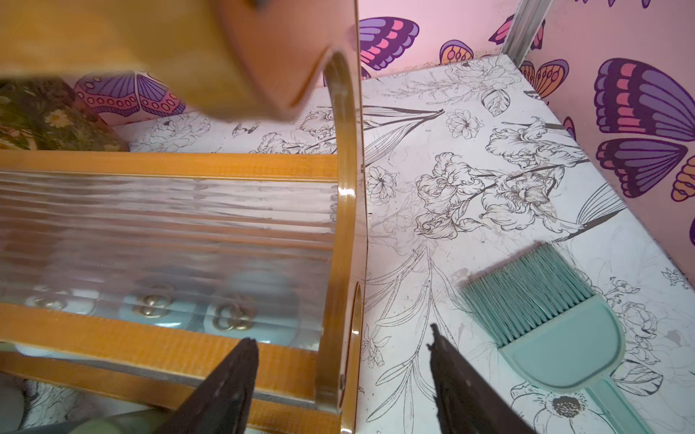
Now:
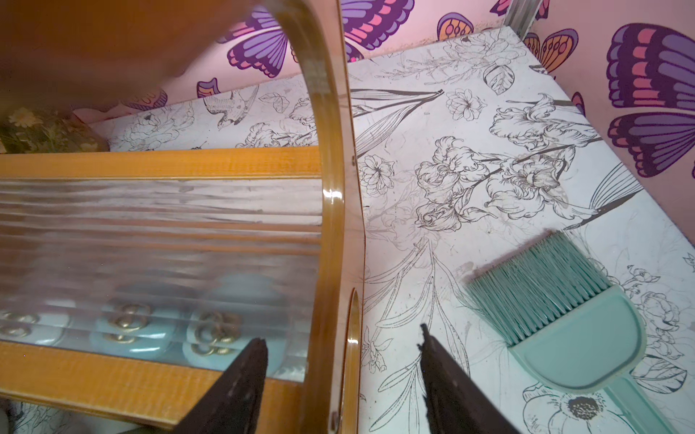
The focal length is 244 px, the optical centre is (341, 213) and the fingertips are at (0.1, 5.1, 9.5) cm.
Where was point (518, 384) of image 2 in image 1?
[506, 383]
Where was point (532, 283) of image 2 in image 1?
[521, 290]
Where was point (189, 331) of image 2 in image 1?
[209, 310]
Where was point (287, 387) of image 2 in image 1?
[303, 353]
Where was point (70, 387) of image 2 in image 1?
[115, 349]
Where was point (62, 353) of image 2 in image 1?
[106, 322]
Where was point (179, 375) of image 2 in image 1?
[210, 341]
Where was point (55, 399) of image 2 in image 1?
[102, 358]
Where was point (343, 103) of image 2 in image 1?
[357, 116]
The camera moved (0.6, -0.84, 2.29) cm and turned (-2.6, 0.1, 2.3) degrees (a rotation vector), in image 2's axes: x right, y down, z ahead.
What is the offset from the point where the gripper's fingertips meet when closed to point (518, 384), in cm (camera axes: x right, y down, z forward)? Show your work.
In image 1: (506, 383)
Lens distortion: small
Without the rotation = (506, 383) rotated by (2.6, -0.1, -2.3) degrees = (507, 360)
Shift in y = 360 − 384 = -24 px
Pixels from centre = 360 − 213 = 147 px
Depth = (focal length × move down − pixels from centre × move ahead) / shift = (244 × (-0.84) − 147 × 2.29) / (-24) = (-204.96 − 336.63) / (-24) = -541.59 / (-24) = 22.6 cm
Right of the camera ≈ 16.5 cm
Down from the camera ≈ 14.9 cm
From the fingertips = (right, down, depth) − fingertips = (16.5, 14.9, 22.6) − (0.1, 5.1, 9.5) = (16.4, 9.8, 13.1) cm
If I closed now, would that point be between the fingertips? no
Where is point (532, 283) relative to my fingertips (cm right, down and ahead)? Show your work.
In image 1: (521, 290)
Lens distortion: small, but non-square pixels can throw off triangulation
Depth by eye ≈ 24.5 cm
Right of the camera ≈ 19.2 cm
Down from the camera ≈ 6.6 cm
From the fingertips = (right, down, depth) − fingertips = (19.2, 6.6, 24.5) − (0.1, 5.1, 9.5) = (19.1, 1.5, 15.0) cm
If I closed now, would that point be between the fingertips? no
